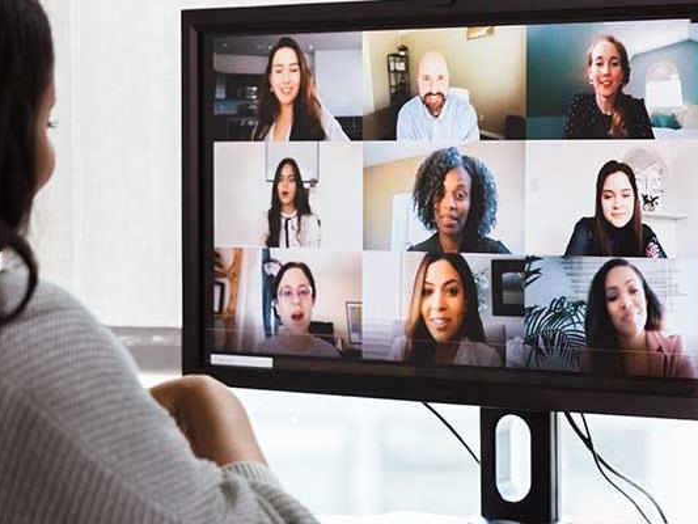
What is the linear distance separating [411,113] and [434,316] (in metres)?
0.21

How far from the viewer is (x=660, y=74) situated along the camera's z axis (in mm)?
1462

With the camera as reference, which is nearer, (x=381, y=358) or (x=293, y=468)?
(x=381, y=358)

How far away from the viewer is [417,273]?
61.8 inches

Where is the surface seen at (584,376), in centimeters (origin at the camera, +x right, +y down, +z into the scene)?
(23, 11, 152)

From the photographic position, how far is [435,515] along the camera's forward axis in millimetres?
1853

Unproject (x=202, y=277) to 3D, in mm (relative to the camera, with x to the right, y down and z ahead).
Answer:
(-160, 16, 1696)

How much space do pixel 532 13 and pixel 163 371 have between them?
830 millimetres

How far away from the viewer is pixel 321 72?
161cm

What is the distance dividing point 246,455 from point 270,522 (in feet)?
0.61

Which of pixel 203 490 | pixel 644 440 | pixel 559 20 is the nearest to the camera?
pixel 203 490

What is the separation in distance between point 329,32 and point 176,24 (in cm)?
47

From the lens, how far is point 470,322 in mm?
1560

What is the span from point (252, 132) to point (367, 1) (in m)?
0.19

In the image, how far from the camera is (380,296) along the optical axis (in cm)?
160

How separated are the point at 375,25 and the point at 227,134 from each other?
205 millimetres

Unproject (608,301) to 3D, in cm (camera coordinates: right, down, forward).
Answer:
(25, 4, 149)

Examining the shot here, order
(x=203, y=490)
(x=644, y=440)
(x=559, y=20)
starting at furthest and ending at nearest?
(x=644, y=440) > (x=559, y=20) > (x=203, y=490)

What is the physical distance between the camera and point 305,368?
64.9 inches

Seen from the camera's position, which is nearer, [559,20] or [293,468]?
[559,20]

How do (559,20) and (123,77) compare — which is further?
(123,77)

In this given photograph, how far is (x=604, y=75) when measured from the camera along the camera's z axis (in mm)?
1484

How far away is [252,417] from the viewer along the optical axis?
6.99ft
